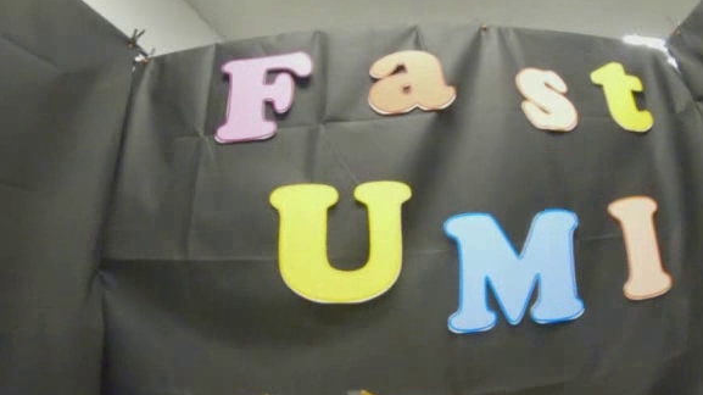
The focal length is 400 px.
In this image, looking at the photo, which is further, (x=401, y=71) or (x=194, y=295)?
(x=401, y=71)

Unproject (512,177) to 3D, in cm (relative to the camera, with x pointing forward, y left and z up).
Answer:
(94.5, -41.6, 6.5)

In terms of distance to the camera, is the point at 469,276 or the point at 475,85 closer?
the point at 469,276

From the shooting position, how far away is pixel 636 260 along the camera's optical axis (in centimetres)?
76.6

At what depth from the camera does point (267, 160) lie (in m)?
1.045

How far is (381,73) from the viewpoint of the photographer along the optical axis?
111.9 cm

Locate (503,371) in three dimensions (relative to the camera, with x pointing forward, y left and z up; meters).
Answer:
(0.759, -0.360, -0.438)

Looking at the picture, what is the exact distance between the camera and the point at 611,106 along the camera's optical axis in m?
0.963

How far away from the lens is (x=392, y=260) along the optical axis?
914 millimetres

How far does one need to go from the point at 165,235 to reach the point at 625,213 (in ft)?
4.006

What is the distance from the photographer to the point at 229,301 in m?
0.888

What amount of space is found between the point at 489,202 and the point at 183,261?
2.621ft

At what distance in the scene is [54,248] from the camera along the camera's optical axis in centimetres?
77.2

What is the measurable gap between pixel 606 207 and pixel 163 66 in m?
1.467

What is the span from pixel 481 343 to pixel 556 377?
21.2 centimetres

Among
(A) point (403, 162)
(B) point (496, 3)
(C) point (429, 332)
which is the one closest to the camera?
(C) point (429, 332)

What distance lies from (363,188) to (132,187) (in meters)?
0.671

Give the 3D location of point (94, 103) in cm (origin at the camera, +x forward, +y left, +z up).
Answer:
(98.5, 78.4, 35.5)

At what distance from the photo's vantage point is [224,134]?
1.092 m

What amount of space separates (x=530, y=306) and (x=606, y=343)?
227 millimetres

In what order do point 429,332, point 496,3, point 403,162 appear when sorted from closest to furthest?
point 429,332 → point 403,162 → point 496,3

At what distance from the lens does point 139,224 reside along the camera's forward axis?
967mm

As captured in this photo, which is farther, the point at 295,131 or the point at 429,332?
the point at 295,131
